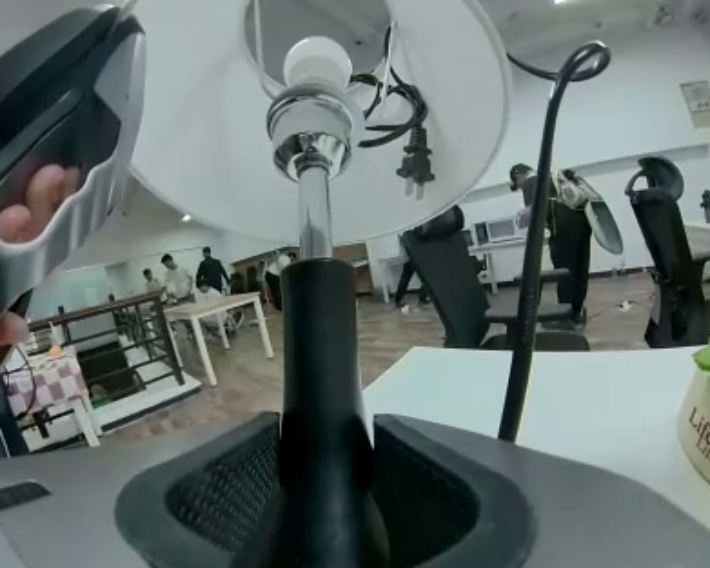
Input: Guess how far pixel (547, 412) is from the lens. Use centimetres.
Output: 28.6 cm.
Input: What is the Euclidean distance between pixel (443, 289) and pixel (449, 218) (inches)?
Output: 12.7 in.
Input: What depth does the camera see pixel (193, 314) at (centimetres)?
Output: 230.6 cm.
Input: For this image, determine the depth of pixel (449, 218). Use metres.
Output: 1.122 m.
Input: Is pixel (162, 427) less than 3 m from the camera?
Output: Yes.
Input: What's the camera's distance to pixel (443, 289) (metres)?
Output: 1.008 m.
